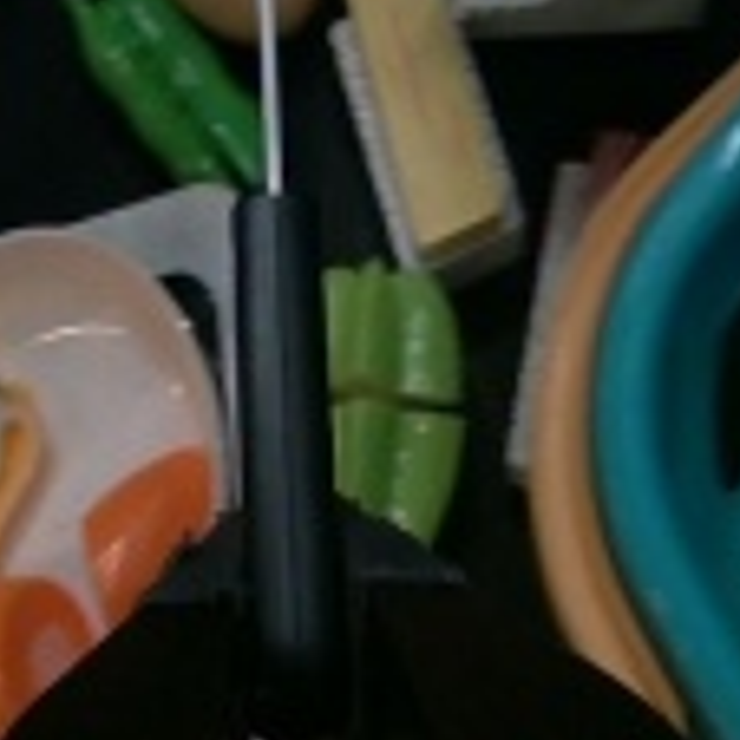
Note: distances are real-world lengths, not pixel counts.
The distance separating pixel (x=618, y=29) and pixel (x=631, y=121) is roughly 2.0 cm.
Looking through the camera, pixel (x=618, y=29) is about 31.5 cm away.
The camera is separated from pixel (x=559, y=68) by 32.3 cm.
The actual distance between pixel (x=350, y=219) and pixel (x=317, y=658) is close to 21.7 cm.
